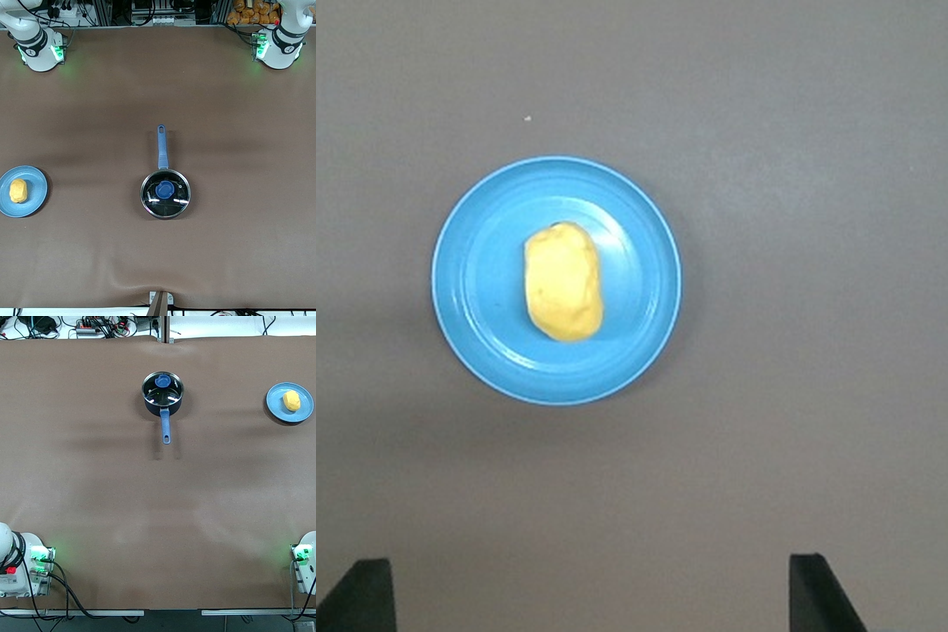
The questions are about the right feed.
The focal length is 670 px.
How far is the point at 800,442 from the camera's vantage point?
57.3 centimetres

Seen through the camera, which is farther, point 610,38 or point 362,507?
point 362,507

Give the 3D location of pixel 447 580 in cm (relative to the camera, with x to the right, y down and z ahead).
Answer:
(-16.2, 23.1, 58.4)

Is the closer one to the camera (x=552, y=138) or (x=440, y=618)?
(x=552, y=138)

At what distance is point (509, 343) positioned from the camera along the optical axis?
1.808 feet

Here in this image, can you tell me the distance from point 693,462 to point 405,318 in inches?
10.65

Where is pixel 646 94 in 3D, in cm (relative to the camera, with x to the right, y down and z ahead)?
(1.2, -17.7, 53.8)

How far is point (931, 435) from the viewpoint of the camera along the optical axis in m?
0.574

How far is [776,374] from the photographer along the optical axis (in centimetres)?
56.5

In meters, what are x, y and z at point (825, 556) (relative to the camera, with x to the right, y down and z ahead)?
(0.170, 0.211, 0.585)

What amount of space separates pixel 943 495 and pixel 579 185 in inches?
16.18

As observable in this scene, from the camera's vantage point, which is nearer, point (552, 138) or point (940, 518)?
point (552, 138)

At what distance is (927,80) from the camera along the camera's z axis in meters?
0.539

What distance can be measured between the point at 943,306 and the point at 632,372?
0.267 m

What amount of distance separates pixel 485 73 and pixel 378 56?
0.281 ft

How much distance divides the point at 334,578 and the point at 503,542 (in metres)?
0.152

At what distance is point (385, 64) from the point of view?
53.2 cm

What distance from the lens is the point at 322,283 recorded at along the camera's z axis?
0.552 m

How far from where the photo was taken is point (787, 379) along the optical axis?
0.566 meters

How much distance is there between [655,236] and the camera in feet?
1.769

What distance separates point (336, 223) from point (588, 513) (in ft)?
1.049
